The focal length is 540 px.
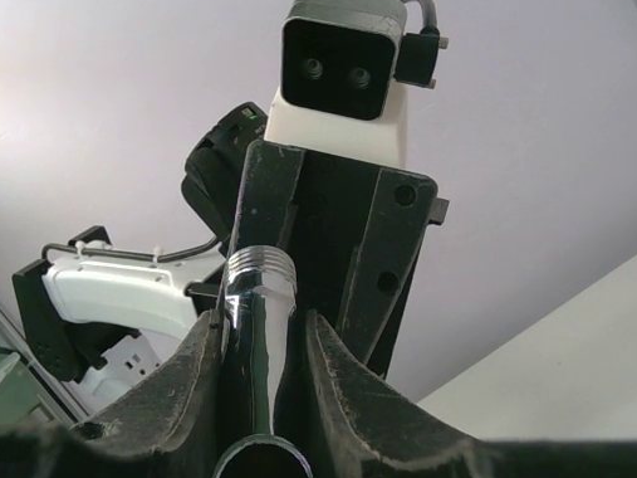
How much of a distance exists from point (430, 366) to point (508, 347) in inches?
5.03

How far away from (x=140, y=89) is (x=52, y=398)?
465 millimetres

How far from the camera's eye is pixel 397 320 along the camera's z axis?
205 millimetres

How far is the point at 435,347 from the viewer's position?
33.17 inches

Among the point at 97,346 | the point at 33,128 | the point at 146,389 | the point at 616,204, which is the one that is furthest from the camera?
the point at 616,204

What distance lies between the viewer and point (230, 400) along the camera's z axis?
10.9cm

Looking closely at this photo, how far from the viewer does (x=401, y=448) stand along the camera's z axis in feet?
0.218

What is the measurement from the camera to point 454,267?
829 millimetres

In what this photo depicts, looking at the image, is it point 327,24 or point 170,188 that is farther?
point 170,188

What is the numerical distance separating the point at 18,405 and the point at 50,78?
47.5 centimetres

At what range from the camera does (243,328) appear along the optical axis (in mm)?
123

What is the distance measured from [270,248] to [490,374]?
66.1 centimetres

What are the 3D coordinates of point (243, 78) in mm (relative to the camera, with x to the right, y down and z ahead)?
(-108, -226, 767)

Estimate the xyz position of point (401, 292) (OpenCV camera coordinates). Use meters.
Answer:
(0.029, 0.019, 0.196)

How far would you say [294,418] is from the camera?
0.355 ft

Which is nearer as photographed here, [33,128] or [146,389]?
[146,389]

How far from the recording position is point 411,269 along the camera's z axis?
197 millimetres

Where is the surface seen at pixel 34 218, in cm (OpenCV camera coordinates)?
(-42.1, -3.1, 76.9)

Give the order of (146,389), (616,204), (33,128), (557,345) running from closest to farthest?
1. (146,389)
2. (557,345)
3. (33,128)
4. (616,204)

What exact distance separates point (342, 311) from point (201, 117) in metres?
0.643

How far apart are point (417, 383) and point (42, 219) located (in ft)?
2.031

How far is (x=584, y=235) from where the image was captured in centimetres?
83.7

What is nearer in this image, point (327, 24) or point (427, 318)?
point (327, 24)
